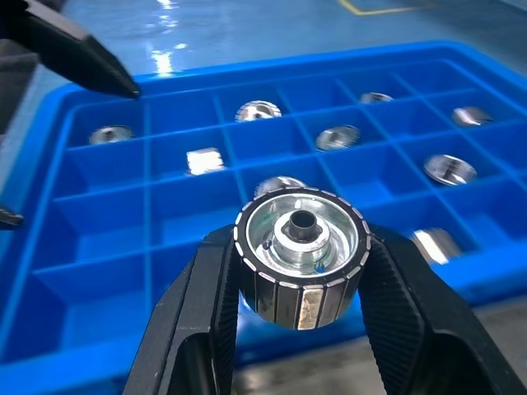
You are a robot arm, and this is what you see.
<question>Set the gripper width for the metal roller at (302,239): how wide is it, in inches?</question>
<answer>1.3 in.</answer>
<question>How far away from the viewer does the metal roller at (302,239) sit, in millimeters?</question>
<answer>82 mm.</answer>
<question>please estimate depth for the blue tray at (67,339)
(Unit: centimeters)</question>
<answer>14.9 cm.</answer>
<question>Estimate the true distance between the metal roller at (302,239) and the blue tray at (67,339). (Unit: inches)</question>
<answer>5.2 in.</answer>
